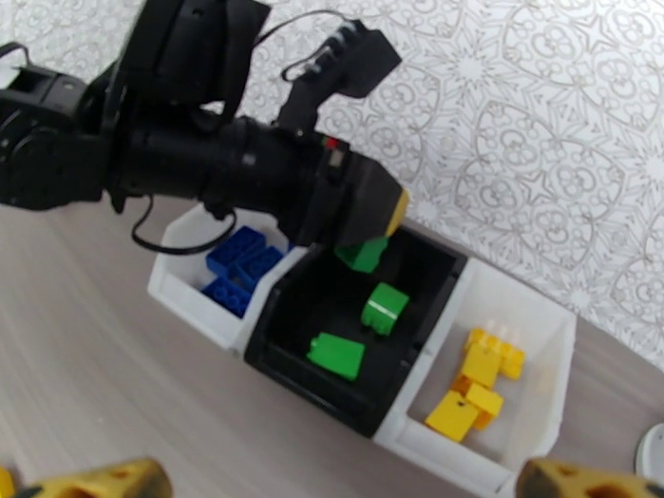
> Tapping the small yellow lego at (484, 400) on its right edge sends it which way, toward the centre or away from the centre of the image?
Toward the centre.
> Dragging the small yellow lego at (484, 400) to the left in the image: away from the centre or toward the centre?
Toward the centre.
